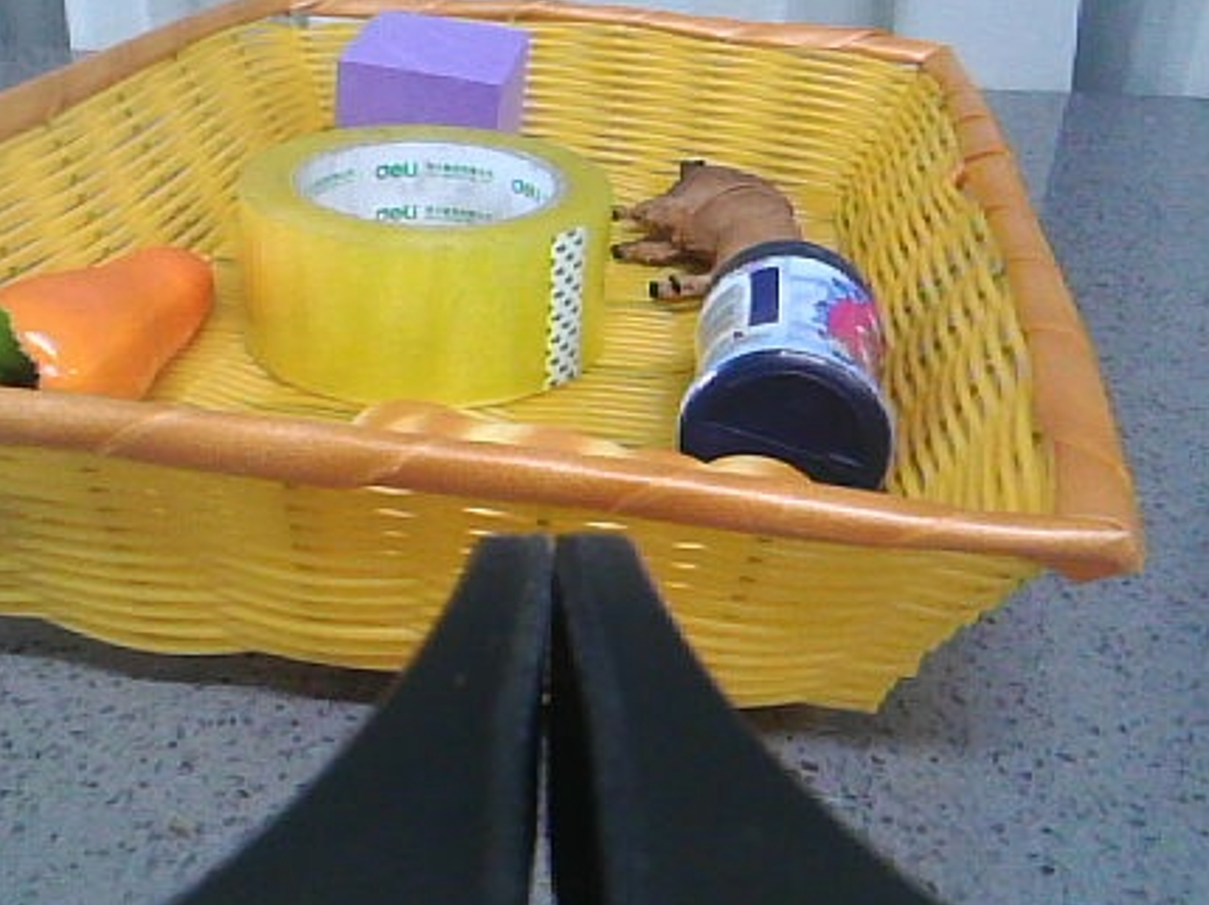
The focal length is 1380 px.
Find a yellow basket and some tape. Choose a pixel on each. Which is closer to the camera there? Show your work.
Yellow basket: at (226, 512), depth ~ 24.0 cm
Tape: at (420, 259), depth ~ 35.7 cm
Depths: 24.0 < 35.7
Closer to the camera: yellow basket
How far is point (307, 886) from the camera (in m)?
0.066
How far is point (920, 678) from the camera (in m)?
0.293
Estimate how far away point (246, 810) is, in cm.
25.3
